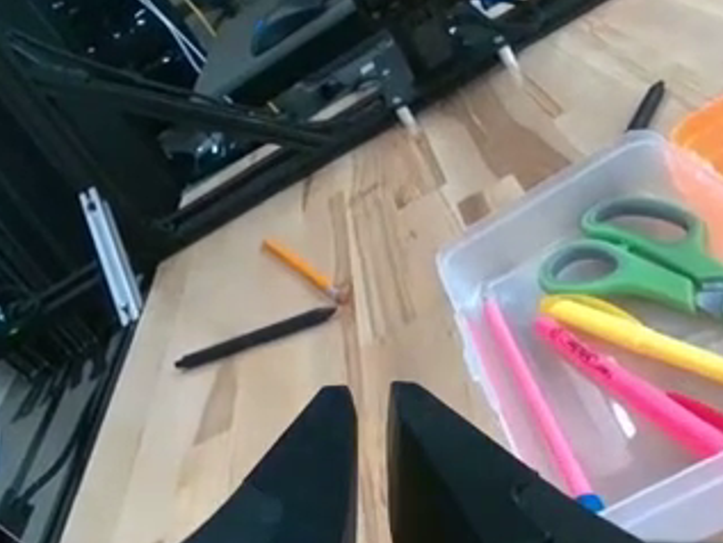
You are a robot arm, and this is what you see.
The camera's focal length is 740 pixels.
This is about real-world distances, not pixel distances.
Can you measure the point at (664,92) to the point at (103,35)? A rough figure will do. About 349 centimetres apart.
Can you measure the point at (274,434) to the point at (55,83)? A rough figure will do. About 46 centimetres apart.
Can you measure the point at (122,306) to the point at (295,192)? A rough figure will do. About 21 centimetres apart.
what depth is the point at (122,306) at
A rough figure will do. It's 73 centimetres away.
How far is the point at (103,35) from where the picture was taken? A rough figure will do. The depth is 351 centimetres.
